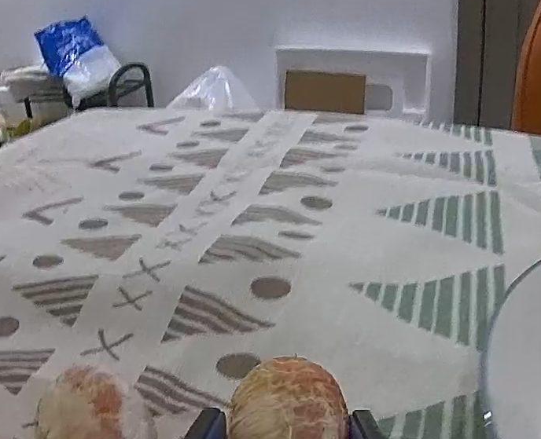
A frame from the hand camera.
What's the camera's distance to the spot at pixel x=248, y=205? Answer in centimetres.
35.4
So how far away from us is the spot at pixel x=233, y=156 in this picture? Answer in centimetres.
43.0
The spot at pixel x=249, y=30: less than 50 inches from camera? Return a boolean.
False
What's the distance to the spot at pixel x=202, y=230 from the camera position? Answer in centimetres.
32.4
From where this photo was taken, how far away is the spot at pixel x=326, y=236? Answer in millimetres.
316
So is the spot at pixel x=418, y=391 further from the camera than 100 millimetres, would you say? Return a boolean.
True
